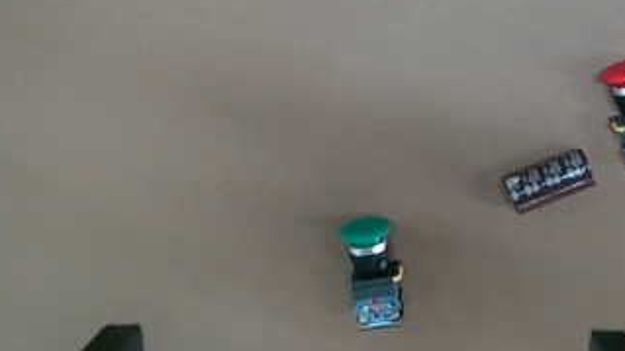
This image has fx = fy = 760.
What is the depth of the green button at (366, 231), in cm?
57.0
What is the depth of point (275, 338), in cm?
59.7
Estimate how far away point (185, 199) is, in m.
0.585
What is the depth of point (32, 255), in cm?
59.4
